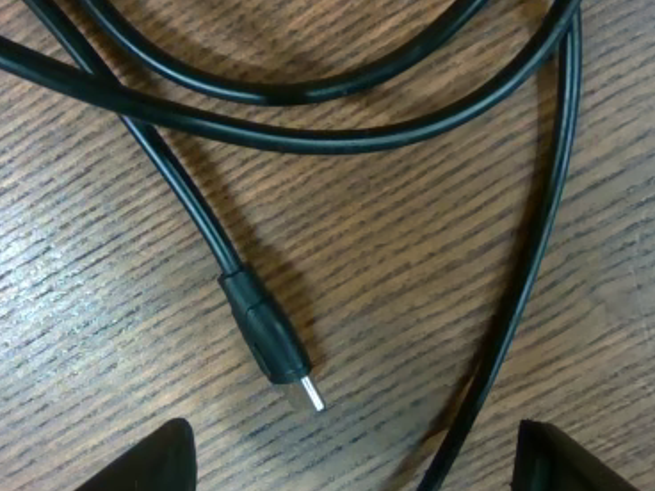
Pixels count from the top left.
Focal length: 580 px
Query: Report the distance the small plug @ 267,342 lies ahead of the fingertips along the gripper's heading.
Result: roughly 0.01 meters
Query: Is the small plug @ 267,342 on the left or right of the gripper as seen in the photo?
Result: left
